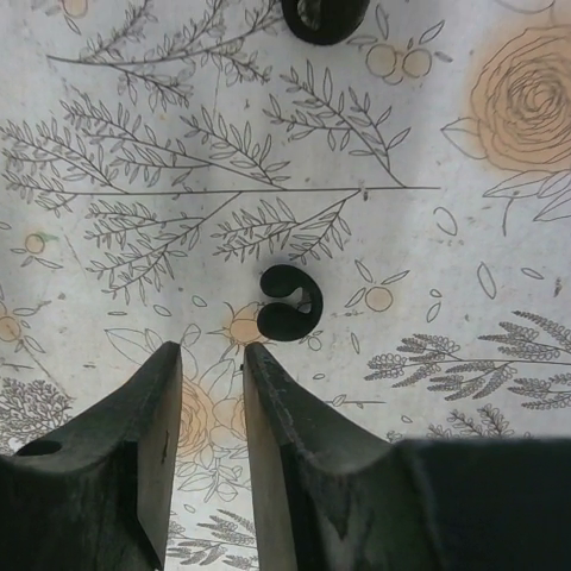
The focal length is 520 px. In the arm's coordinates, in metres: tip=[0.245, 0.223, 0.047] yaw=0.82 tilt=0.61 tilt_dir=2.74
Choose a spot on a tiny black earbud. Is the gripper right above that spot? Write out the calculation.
Tiny black earbud: at (290, 301)
Going straight down, the gripper lands at: (241, 304)
Offset right in the picture: about 0.018 m
Offset up in the picture: about 0.002 m
Picture right, in the arm's axes = (cos(yaw), sin(yaw)) = (cos(0.82), sin(0.82)) = (0.682, 0.731)
Picture up, in the arm's axes = (-sin(yaw), cos(yaw)) = (-0.731, 0.682)
Move = offset right * picture right + offset up * picture up = 0.018 * (0.682, 0.731) + 0.002 * (-0.731, 0.682) = (0.011, 0.015) m
Goal = tip + move = (0.245, 0.223) + (0.011, 0.015) = (0.256, 0.238) m
Distance to move = sqrt(0.011^2 + 0.015^2) = 0.019 m
Lined up (within 0.02 m)? 0.019 < 0.02, so yes
